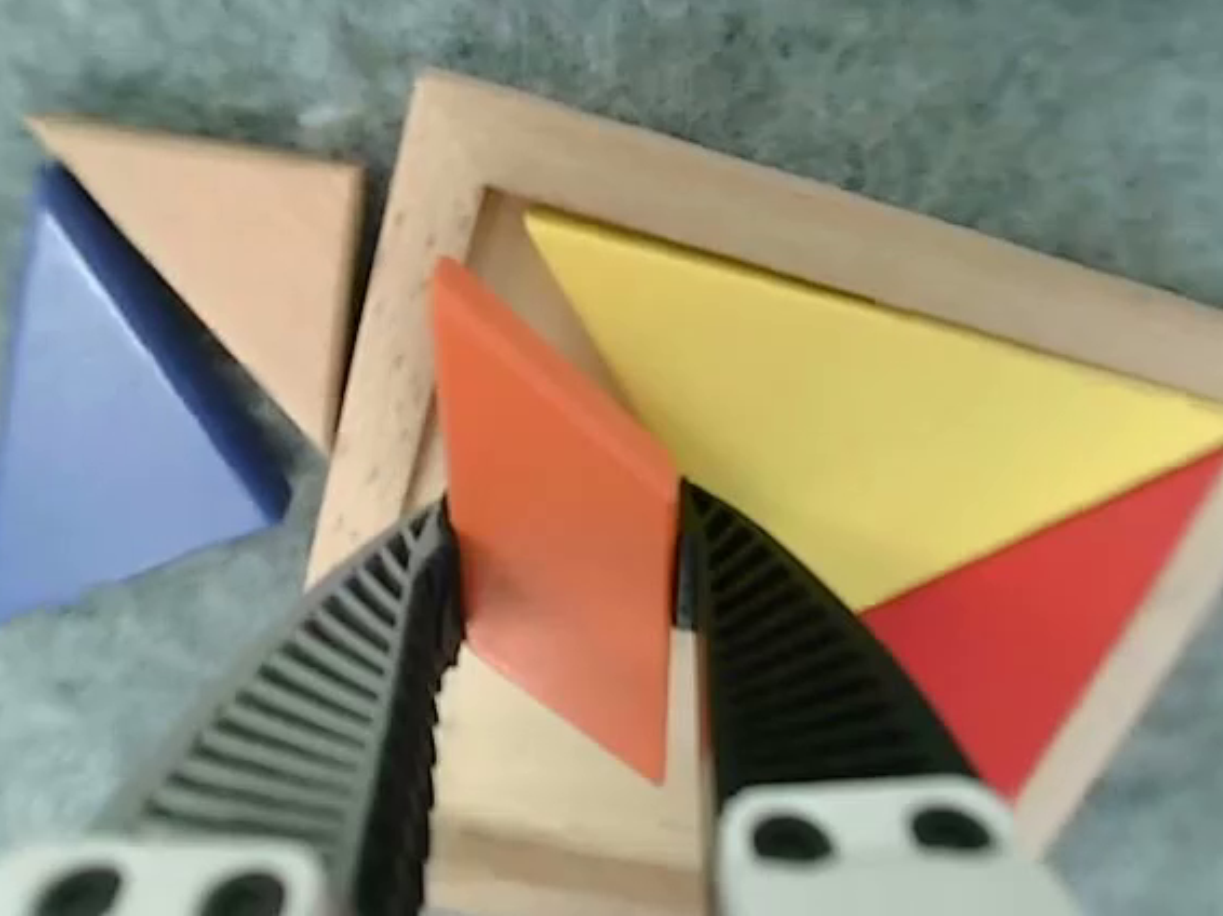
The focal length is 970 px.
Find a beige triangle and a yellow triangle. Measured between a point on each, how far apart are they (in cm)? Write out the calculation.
Beige triangle: at (234, 247), depth ≈ 10.6 cm
Yellow triangle: at (837, 422), depth ≈ 11.9 cm
Difference in the image plane ≈ 7.1 cm
Depth difference = 11.9 − 10.6 = 1.3 cm
Total distance = √(difference in the image plane² + depth difference²) = √(7.1² + 1.3²) = 7.2 cm
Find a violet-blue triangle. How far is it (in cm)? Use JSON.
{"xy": [91, 441], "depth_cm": 11.4}
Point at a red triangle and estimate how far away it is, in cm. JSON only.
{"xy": [1010, 616], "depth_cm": 13.2}
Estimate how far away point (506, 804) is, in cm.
14.6
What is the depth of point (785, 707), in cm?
8.9
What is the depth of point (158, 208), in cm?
10.5
